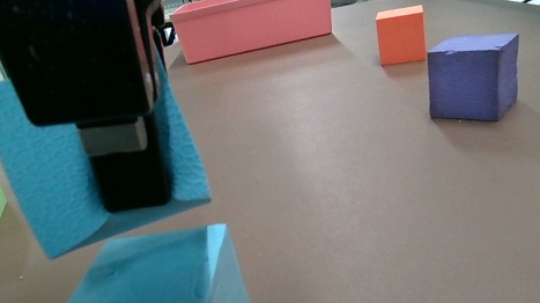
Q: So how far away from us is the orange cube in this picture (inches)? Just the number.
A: 23.2
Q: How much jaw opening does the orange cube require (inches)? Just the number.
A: 2.3
